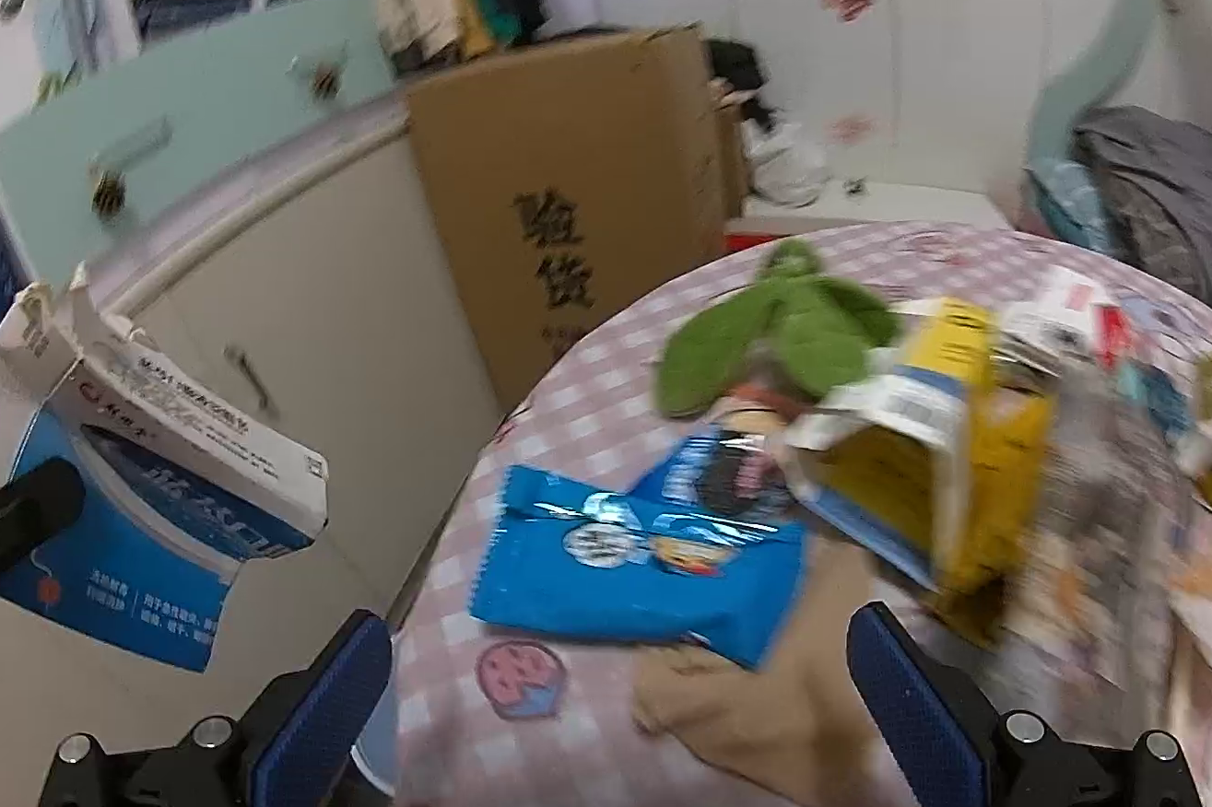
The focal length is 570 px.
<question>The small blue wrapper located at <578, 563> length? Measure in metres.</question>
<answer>0.093 metres</answer>
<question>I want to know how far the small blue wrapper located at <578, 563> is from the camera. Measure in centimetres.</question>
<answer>16.9 centimetres</answer>
